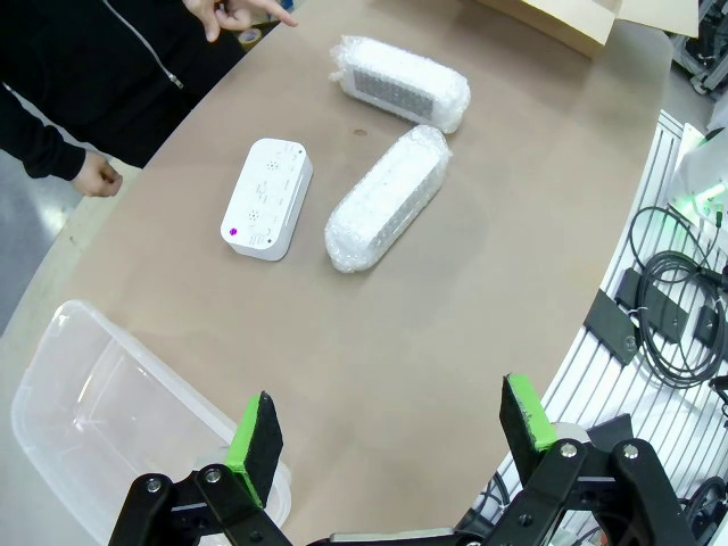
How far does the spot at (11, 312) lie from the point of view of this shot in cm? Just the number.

143.5

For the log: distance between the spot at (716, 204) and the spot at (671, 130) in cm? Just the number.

19.5

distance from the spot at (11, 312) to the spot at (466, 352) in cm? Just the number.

203.7

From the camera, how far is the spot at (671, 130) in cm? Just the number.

65.4

